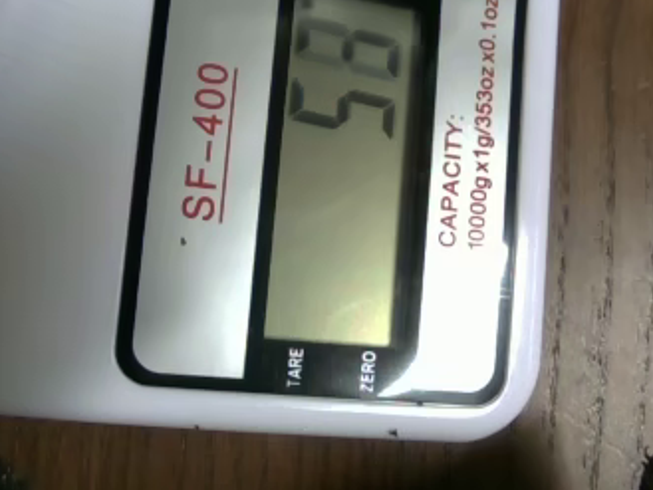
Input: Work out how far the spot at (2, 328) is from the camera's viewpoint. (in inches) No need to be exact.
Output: 3 inches.
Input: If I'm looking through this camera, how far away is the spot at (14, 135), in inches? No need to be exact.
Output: 3 inches.
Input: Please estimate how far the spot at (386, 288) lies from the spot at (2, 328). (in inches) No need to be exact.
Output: 2 inches.
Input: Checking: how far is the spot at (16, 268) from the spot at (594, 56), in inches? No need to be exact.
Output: 4 inches.
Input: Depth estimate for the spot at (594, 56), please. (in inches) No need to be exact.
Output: 5 inches.
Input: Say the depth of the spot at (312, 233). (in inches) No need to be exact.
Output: 4 inches.
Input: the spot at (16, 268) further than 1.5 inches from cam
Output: Yes.
